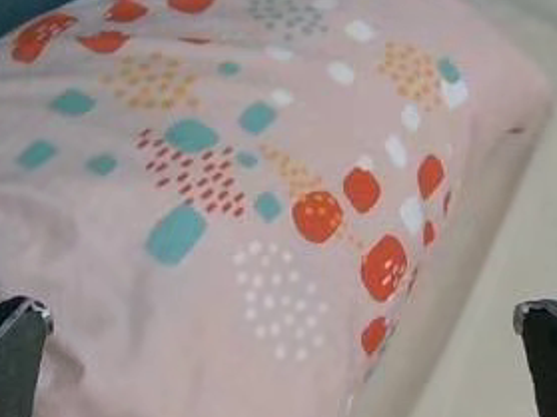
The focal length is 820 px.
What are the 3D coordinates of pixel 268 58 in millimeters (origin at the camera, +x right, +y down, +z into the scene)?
(-8, -97, 526)

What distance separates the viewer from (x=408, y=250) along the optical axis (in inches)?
20.54

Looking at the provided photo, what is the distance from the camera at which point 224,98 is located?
48.8 centimetres

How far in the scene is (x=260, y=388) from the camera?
40.7cm

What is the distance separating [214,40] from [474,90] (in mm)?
222

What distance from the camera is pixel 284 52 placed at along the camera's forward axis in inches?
21.12

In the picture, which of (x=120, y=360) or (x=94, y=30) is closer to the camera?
(x=120, y=360)

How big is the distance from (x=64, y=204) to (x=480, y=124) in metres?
0.366

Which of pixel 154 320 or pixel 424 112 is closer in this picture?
pixel 154 320

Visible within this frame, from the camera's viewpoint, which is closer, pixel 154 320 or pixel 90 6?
pixel 154 320

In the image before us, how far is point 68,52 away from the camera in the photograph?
0.494 metres

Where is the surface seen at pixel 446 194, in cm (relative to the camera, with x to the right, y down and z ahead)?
(11.7, -1.0, 58.3)

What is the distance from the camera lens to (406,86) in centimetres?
57.2

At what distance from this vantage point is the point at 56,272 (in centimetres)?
38.1

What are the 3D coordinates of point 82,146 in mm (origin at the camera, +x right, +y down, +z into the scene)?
(-106, -34, 431)

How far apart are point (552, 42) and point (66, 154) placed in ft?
2.316

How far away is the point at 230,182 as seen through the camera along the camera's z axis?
1.467ft

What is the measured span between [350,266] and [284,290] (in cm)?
5.4

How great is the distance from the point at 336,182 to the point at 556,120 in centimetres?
44.9

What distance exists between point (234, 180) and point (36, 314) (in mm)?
343

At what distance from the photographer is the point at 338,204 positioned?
0.485m
